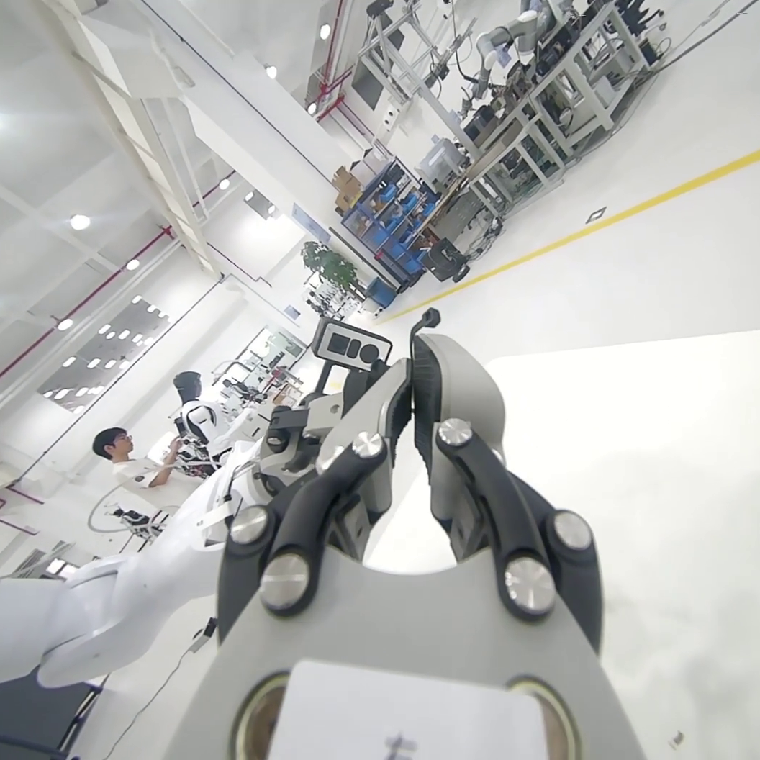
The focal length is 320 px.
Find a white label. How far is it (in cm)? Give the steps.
Location: (340, 711)
Edge pixels: (281, 710), (540, 710)
Apparent size = 540 − 281 = 259 px
Actual size ≈ 3.6 cm
Distance = focal length × actual size / apparent size = 320 × 3.6 / 259 = 4.4 cm
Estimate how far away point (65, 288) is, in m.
5.219
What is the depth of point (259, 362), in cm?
617.8
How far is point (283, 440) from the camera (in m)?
0.193
